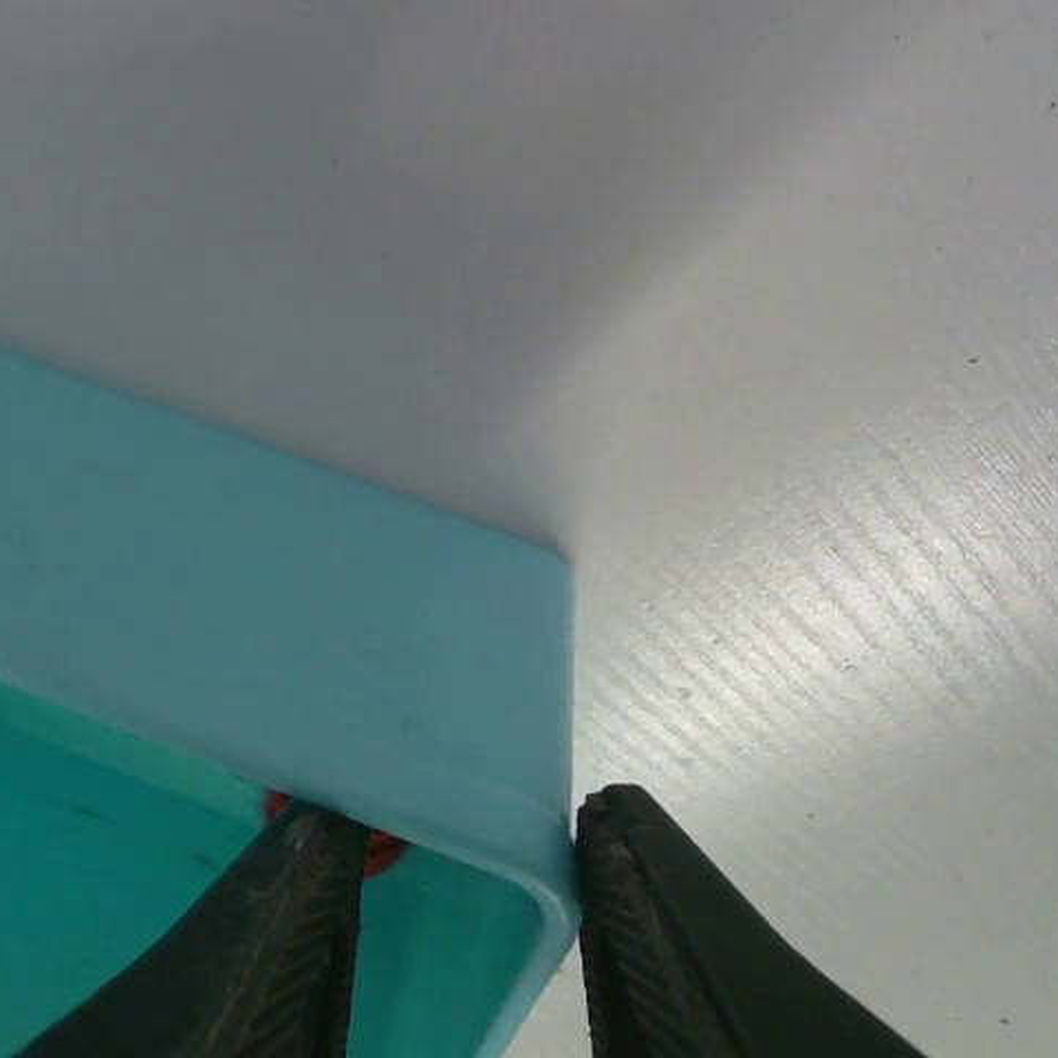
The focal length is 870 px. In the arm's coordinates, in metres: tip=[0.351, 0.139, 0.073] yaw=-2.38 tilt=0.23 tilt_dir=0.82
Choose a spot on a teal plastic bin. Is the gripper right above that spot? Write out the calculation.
Teal plastic bin: at (62, 618)
Going straight down, the gripper lands at: (530, 598)
Error right in the picture ≈ -0.042 m
Error up in the picture ≈ 0.024 m (measured in the arm's xy plane; from this camera angle, the point appears below the landing spot)
Picture right, in the arm's axes = (cos(yaw), sin(yaw)) = (cos(-2.38), sin(-2.38)) = (-0.724, -0.690)
Picture up, in the arm's axes = (-sin(yaw), cos(yaw)) = (0.690, -0.724)
Move = error right × picture right + error up × picture up = -0.042 × (-0.724, -0.690) + 0.024 × (0.690, -0.724) = (0.047, 0.012) m
New position = tip + move = (0.351, 0.139) + (0.047, 0.012) = (0.398, 0.151) m
Distance to move = √(0.047² + 0.012²) = 0.049 m
Lined up (within 0.02 m)? 0.049 ≥ 0.02, so no
